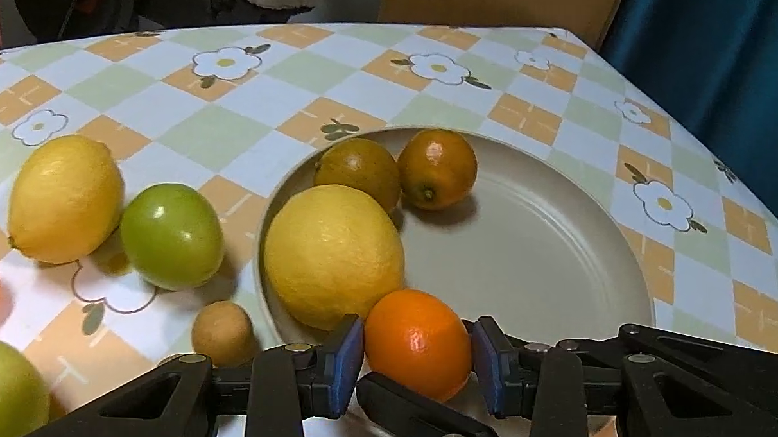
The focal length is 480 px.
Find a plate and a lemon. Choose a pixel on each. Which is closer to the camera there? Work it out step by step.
Plate: at (528, 253), depth ≈ 25.9 cm
Lemon: at (332, 246), depth ≈ 17.4 cm
Compare the depths: 17.4 < 25.9
Closer to the camera: lemon
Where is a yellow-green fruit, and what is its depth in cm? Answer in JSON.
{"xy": [68, 188], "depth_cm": 16.7}
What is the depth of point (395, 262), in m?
0.183
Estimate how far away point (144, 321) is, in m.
0.185
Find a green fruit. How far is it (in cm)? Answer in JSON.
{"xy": [171, 235], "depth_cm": 17.8}
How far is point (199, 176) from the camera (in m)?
0.254
